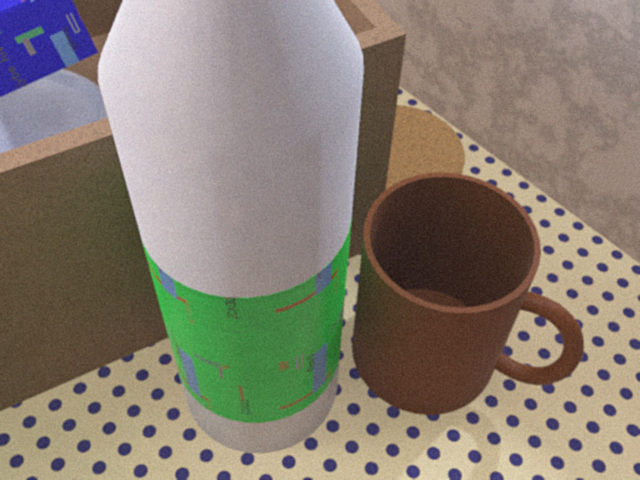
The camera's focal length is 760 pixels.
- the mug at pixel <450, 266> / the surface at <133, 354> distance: 194 millimetres
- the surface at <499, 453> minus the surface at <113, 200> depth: 67 millimetres
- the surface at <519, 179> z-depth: 537 millimetres
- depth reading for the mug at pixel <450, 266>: 449 millimetres
